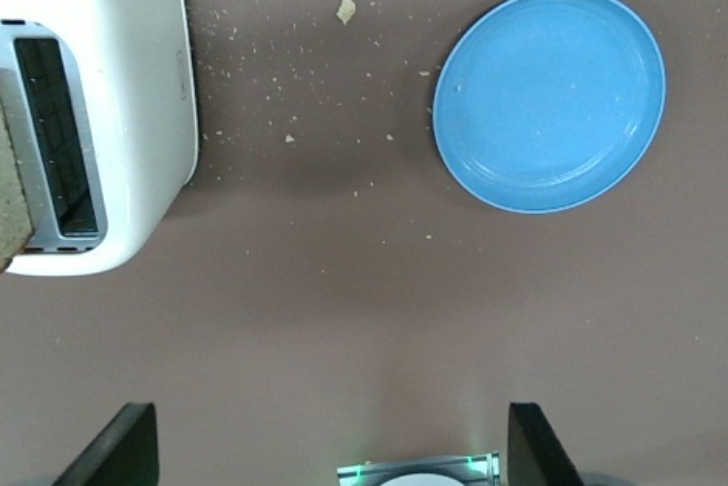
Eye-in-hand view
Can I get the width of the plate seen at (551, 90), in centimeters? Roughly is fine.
About 20 cm.
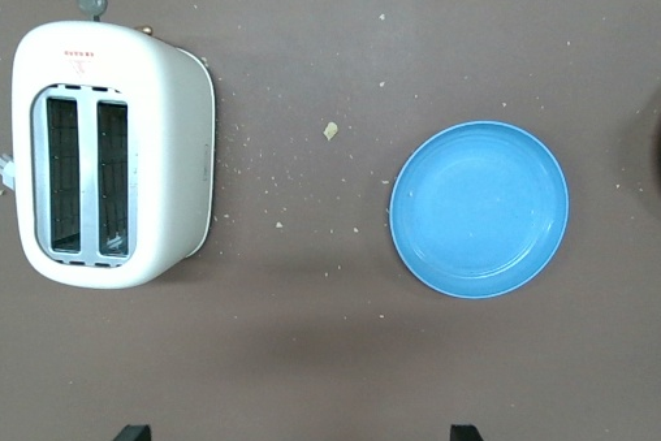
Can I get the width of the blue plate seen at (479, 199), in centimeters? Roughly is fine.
About 20 cm.
